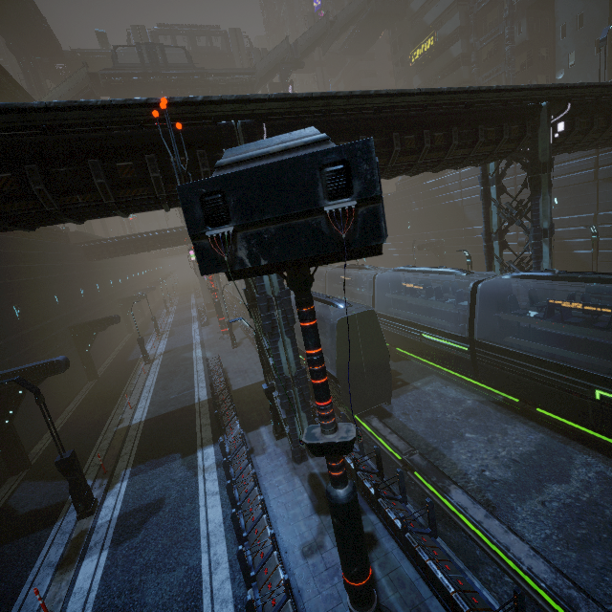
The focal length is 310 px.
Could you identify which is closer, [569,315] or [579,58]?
[569,315]

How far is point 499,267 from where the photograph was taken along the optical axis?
691 inches

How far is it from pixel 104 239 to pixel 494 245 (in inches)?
1448

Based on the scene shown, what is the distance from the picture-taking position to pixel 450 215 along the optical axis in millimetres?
35500

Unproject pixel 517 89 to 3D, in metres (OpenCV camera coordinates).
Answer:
(7.88, -8.06, 11.39)

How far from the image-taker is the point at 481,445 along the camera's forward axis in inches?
488

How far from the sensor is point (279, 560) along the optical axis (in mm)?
7168

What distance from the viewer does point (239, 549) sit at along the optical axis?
748 centimetres

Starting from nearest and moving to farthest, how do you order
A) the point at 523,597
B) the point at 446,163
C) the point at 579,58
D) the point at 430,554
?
the point at 523,597 < the point at 430,554 < the point at 446,163 < the point at 579,58

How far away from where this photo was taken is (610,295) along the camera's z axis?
2242 cm

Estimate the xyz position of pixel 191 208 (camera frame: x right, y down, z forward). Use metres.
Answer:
(-1.54, -1.31, 4.12)

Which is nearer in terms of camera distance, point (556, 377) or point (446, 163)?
point (556, 377)

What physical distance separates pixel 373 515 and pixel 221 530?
15.6 feet

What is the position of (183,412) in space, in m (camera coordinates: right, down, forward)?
(-7.01, 6.08, 17.45)

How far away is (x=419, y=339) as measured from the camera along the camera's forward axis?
18312mm

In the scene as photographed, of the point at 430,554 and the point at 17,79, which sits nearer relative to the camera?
the point at 430,554

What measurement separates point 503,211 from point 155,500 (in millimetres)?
20328

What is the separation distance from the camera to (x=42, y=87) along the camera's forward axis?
4503cm

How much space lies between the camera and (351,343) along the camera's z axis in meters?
13.4

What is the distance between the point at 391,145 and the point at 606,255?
2320 centimetres

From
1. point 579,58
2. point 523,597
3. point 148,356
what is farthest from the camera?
point 579,58

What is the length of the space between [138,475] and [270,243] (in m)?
13.5

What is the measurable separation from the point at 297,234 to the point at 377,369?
1133 cm
